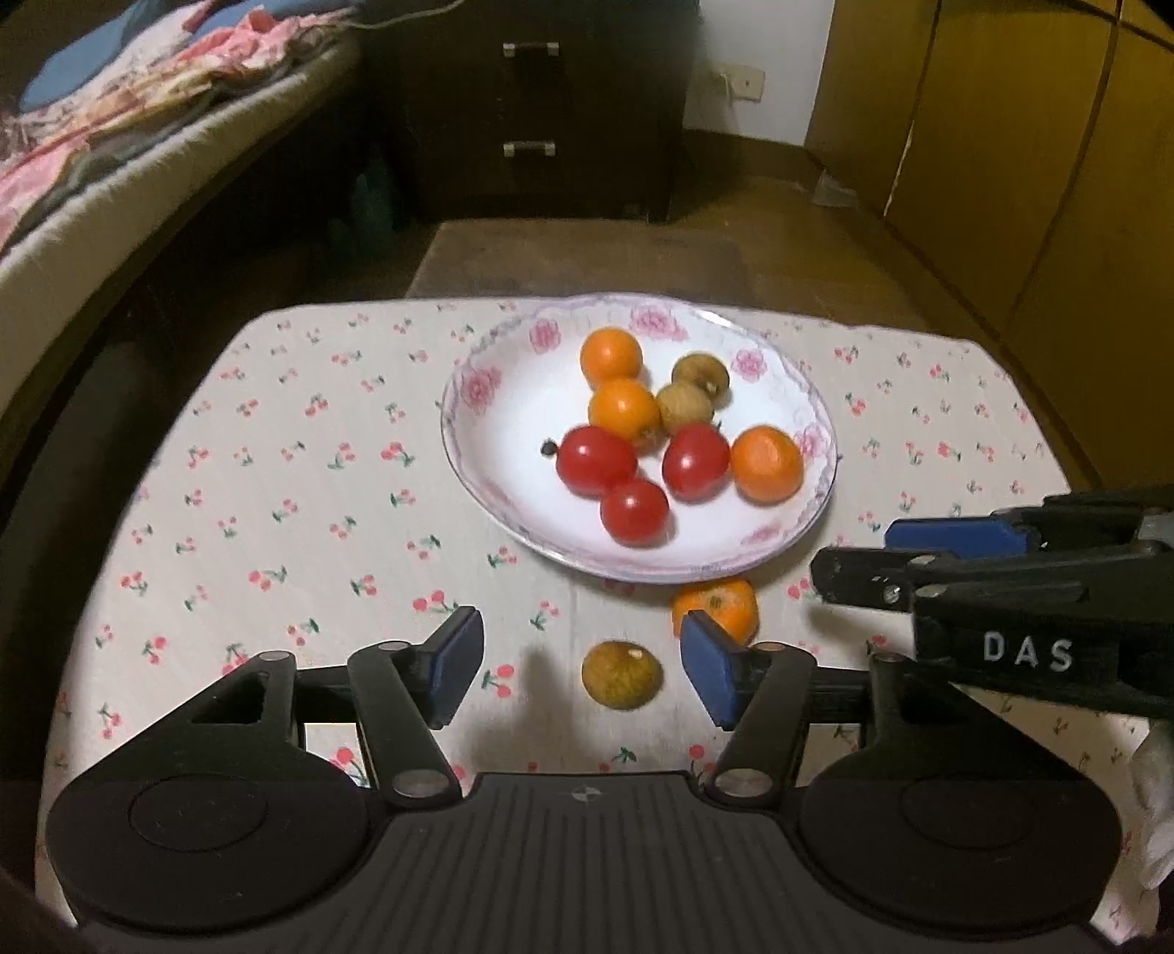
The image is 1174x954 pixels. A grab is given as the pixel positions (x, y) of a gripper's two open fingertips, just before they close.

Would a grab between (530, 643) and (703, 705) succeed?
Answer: Yes

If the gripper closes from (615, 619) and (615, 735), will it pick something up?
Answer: No

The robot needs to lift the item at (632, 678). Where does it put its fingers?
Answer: [[555, 658], [673, 704]]

